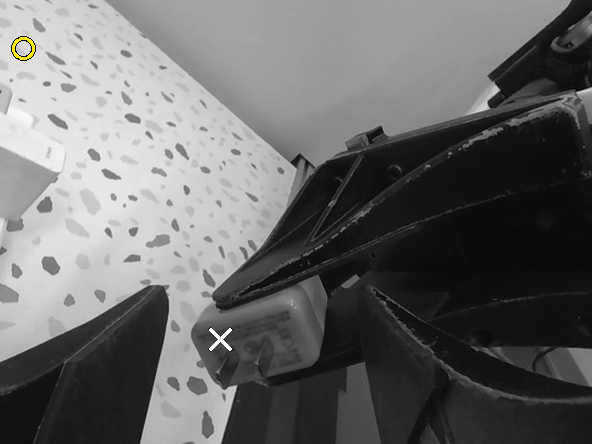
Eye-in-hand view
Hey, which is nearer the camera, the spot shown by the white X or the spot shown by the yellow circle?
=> the spot shown by the white X
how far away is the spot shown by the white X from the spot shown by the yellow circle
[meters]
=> approx. 0.442 meters
